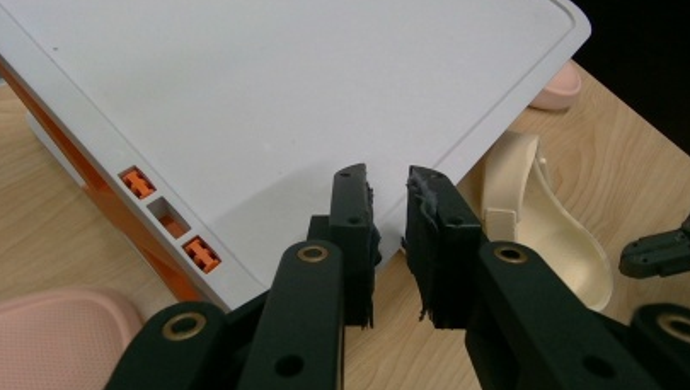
Report the point-to-point distance between the spot at pixel <452, 99> and the white-topped shoe rack @ <287, 97>. (in centimetres) Roughly 6.6 cm.
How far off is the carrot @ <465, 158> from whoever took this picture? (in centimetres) No carrot visible.
I want to know how far the spot at pixel <408, 28> is from the camera. (in centimetres) Roughly 16.3 cm.
Estimate, in the real 3D scene, the distance from the spot at pixel <404, 123> to the spot at pixel <457, 349>. (in centimetres) Roughly 20.7 cm.
